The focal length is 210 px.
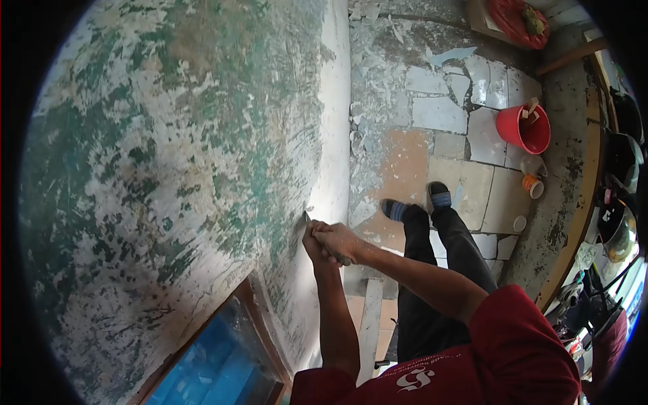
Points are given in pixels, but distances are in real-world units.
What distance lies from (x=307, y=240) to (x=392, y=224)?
0.797 meters

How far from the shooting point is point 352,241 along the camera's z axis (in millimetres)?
369

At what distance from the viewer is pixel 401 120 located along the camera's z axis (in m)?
0.960

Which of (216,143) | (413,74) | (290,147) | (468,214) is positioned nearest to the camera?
(216,143)

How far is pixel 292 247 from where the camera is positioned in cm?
47.3

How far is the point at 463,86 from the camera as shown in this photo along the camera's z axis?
2.637 ft

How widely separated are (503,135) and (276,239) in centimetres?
125.0

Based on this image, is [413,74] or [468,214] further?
[468,214]

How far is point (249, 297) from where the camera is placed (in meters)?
0.336

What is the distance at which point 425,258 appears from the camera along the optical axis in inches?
30.11

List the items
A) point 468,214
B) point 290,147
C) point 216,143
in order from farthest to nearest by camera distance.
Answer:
point 468,214, point 290,147, point 216,143

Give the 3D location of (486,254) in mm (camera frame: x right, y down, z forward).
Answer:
(1031, 309, 1122)

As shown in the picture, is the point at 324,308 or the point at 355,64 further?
the point at 355,64

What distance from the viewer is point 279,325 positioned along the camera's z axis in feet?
1.359

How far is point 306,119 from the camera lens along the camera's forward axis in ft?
1.552

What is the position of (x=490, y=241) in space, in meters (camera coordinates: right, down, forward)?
(1.020, 0.208, 1.072)

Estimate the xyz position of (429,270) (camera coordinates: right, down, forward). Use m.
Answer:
(0.154, 0.100, 0.306)

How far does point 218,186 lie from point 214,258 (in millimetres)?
92

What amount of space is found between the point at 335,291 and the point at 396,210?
2.484 feet

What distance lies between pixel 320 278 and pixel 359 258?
0.121m

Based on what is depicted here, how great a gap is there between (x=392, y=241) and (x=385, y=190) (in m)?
0.327

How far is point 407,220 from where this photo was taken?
1.035 m

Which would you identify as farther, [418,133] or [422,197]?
[422,197]
